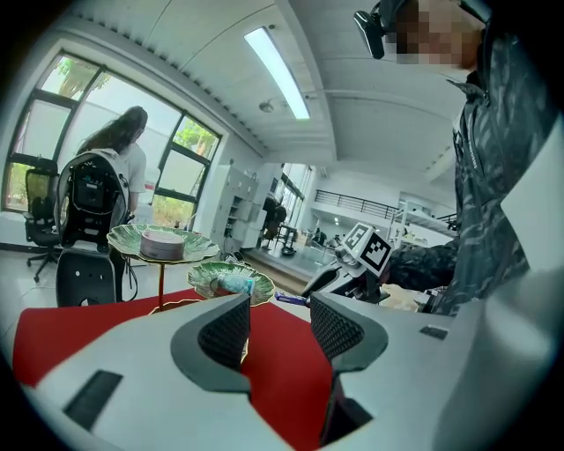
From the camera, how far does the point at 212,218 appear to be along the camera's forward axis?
227.1 centimetres

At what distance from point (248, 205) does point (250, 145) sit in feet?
4.977

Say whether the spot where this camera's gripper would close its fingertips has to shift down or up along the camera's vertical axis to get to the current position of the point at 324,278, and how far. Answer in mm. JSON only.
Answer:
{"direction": "down", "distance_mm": 59}

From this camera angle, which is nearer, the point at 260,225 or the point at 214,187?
the point at 214,187

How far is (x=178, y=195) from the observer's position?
87.55 inches

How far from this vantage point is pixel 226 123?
214.9cm

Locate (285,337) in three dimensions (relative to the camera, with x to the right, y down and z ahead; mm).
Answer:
(15, 353, 355)

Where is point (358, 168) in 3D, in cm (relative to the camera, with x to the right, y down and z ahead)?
(164.0, -124.6, 244.0)

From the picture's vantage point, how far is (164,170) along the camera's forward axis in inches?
72.03

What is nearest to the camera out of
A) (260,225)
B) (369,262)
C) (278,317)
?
(369,262)

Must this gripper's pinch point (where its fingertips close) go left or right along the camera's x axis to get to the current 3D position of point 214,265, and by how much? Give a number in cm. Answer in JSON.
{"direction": "left", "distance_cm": 19.0}

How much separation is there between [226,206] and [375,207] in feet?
19.765

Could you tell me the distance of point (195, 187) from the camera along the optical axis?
247.5 centimetres

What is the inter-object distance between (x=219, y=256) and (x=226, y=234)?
47.5 centimetres

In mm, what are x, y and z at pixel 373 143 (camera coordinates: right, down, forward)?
(1651, -1507, 1851)

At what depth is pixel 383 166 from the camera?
2.191m

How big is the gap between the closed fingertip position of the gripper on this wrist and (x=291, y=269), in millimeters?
2806

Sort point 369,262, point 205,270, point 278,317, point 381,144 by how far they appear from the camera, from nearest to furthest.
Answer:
point 369,262, point 205,270, point 278,317, point 381,144

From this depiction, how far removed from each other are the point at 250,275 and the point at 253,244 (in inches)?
122.11

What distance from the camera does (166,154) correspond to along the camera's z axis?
1.750m

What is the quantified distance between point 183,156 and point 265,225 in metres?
2.550

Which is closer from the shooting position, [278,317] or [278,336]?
[278,336]

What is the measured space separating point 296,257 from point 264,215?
148.6cm

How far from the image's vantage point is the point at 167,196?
80.85 inches

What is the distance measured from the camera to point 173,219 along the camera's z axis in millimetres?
2283

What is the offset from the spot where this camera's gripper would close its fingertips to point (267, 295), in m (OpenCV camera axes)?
(-0.036, 0.096, 0.164)

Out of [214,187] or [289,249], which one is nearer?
[214,187]
